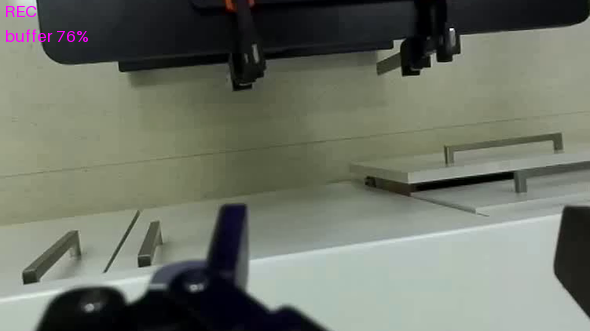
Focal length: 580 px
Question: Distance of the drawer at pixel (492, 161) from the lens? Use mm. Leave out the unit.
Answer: 896

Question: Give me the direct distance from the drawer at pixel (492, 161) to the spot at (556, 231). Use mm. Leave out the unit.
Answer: 374

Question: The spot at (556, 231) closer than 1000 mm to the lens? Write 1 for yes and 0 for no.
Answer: 1

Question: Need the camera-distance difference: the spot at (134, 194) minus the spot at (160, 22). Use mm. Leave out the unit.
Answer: 607

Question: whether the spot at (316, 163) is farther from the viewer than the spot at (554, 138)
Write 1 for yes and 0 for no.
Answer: 1

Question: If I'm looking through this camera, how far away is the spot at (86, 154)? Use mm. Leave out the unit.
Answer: 1168

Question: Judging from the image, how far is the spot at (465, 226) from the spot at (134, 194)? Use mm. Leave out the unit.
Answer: 817

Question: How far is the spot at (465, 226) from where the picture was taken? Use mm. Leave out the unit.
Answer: 527

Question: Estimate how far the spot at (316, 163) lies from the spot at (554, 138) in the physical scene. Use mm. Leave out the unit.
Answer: 476

